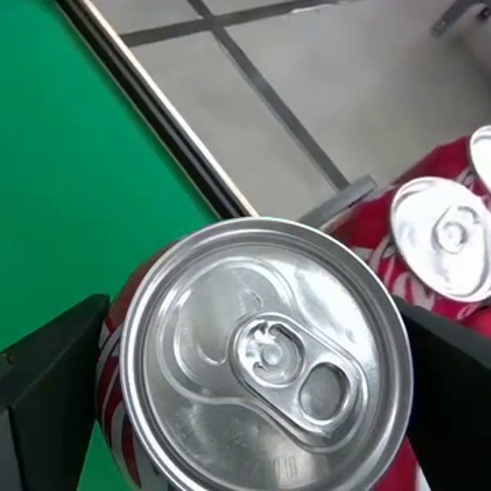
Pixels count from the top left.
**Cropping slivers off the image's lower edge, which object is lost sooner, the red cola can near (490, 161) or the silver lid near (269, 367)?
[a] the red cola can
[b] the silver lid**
b

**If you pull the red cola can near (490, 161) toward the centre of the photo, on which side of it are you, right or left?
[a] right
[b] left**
b

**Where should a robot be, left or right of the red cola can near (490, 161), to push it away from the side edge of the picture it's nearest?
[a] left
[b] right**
b

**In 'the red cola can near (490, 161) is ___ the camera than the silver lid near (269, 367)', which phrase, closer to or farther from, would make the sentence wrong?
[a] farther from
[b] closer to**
b

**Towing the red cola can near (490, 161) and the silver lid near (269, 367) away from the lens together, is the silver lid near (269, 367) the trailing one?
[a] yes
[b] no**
a

